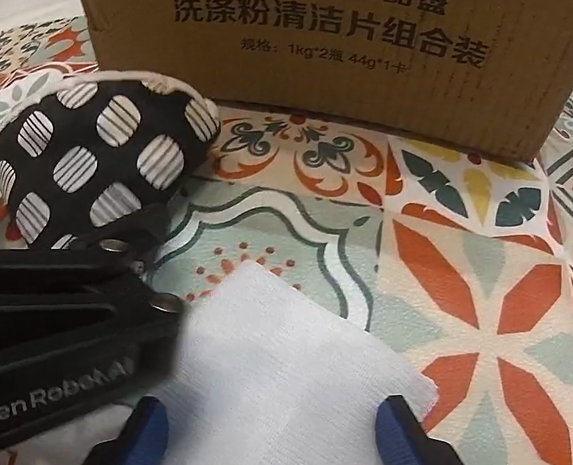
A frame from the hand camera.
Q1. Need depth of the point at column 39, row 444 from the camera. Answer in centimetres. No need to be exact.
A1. 11 cm.

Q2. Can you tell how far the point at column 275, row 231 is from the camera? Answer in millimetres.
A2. 159 mm.

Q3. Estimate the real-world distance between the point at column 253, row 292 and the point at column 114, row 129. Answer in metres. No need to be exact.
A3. 0.08 m.

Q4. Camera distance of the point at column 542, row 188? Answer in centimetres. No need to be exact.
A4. 18 cm.

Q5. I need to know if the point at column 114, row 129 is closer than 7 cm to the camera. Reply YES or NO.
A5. NO.

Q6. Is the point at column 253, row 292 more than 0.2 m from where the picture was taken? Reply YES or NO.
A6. NO.

